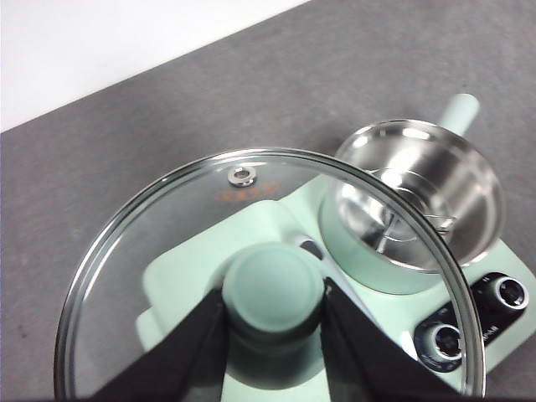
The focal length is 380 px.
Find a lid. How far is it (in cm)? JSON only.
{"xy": [228, 225], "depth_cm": 39.1}
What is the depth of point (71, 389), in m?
0.132
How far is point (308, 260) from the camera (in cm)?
11.1
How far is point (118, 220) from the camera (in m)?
0.155
